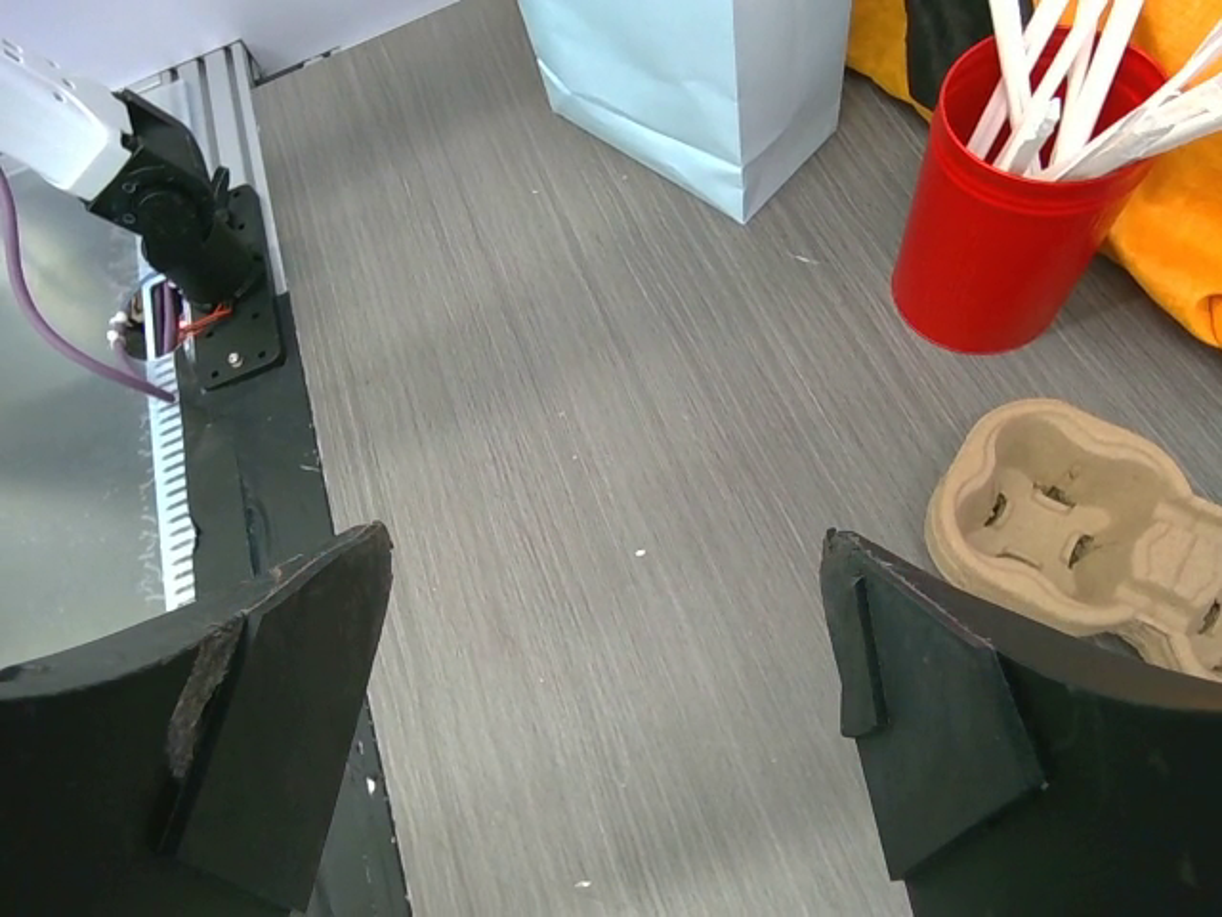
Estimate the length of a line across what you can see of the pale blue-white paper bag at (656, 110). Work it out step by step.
Real span ≈ 22.1 cm
Endpoints: (556, 110), (837, 110)
Apparent span = 837 − 556 = 281 px
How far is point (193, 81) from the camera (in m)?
0.740
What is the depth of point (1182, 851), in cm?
5.8
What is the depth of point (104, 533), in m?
0.542
